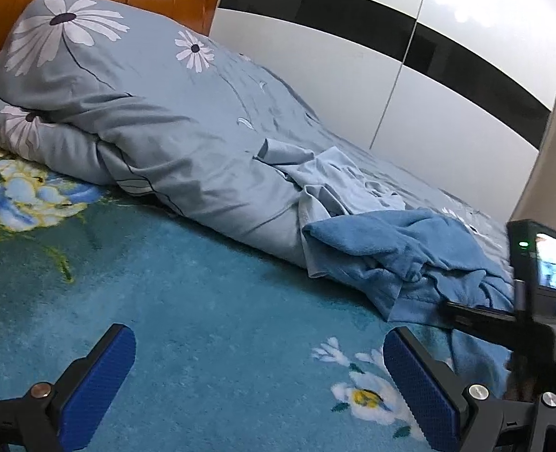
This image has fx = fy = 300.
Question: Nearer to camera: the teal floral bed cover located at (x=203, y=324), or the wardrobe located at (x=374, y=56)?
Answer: teal floral bed cover

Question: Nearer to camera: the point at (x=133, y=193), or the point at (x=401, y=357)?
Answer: point at (x=401, y=357)

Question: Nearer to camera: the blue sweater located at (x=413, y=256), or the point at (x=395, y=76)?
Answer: blue sweater located at (x=413, y=256)

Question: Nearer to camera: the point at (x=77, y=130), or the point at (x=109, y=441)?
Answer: point at (x=109, y=441)

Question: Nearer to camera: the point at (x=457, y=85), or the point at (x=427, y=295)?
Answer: point at (x=427, y=295)

